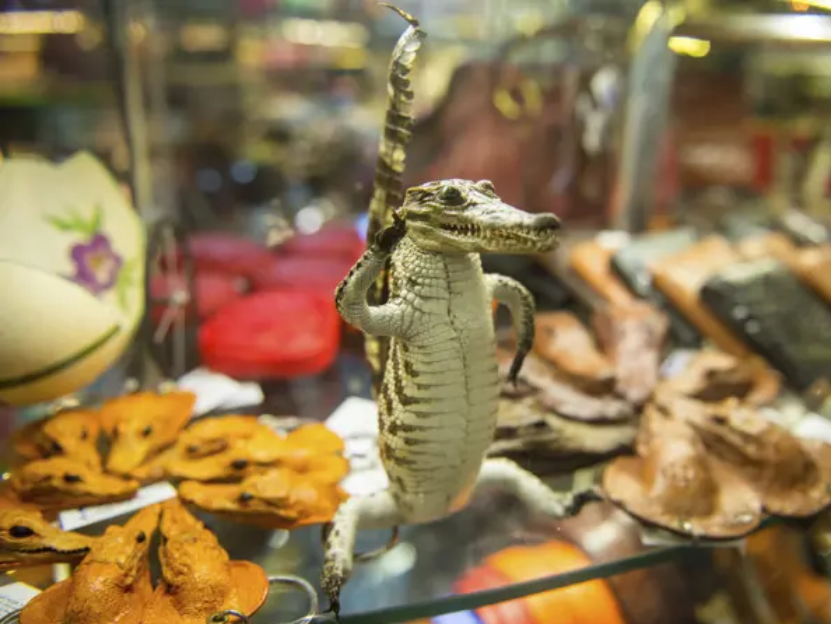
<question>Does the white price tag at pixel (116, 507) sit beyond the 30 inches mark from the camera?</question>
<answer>No.</answer>
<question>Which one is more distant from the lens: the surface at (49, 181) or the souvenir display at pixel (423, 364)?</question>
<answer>surface at (49, 181)</answer>
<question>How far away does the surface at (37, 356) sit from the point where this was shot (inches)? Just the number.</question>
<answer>16</answer>
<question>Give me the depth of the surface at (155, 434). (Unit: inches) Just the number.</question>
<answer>17</answer>
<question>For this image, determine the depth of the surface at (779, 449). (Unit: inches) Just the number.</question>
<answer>18</answer>
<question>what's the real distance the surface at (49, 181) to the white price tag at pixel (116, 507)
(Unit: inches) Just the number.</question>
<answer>6</answer>
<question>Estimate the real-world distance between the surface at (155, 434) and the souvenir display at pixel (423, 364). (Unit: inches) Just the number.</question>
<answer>6</answer>
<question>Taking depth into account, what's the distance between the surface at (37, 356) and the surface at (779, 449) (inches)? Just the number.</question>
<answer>13</answer>
